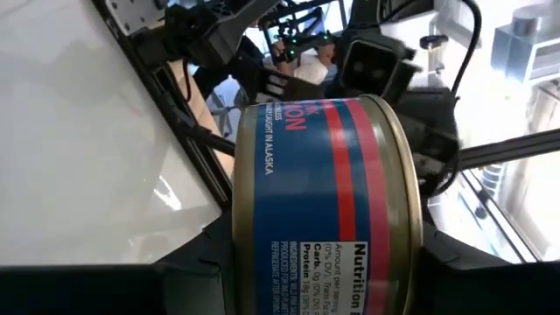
From where this photo was taken, how far away is the point at (325, 136)?
=> 0.075 m.
Say the depth of the point at (516, 241).
=> 2.994 m.
How far from the camera would you say the point at (376, 120) is?
=> 0.078 m.
